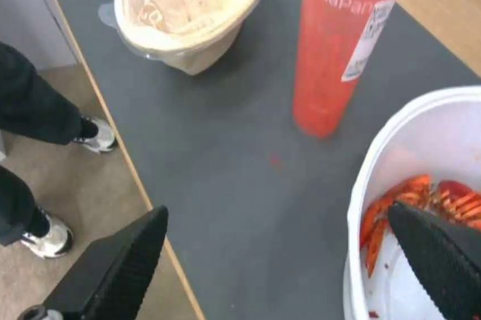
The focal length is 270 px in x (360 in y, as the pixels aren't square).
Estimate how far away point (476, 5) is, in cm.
40.0
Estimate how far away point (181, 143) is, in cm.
30.1
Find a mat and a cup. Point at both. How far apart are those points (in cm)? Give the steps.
Mat: at (237, 177), depth ≈ 28.8 cm
Cup: at (339, 47), depth ≈ 21.4 cm
Difference in the image plane ≈ 11.3 cm
Depth difference = 28.8 - 21.4 = 7.4 cm
Distance = √(difference in the image plane² + depth difference²) = √(11.3² + 7.4²) = 13.5 cm
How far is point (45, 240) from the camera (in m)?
0.995
